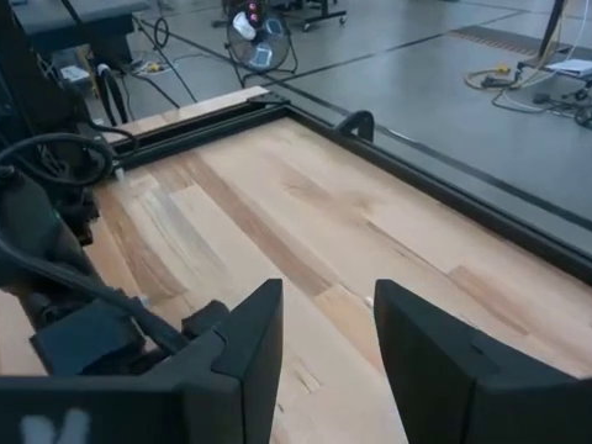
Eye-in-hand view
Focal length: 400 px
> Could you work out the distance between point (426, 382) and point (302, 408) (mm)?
About 260 mm
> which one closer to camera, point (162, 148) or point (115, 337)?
Point (115, 337)
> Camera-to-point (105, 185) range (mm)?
About 579 mm
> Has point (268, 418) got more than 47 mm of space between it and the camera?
Yes
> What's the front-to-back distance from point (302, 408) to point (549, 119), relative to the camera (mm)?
About 2336 mm
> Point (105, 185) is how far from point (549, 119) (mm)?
About 2906 mm
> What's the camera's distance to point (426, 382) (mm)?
About 75 mm
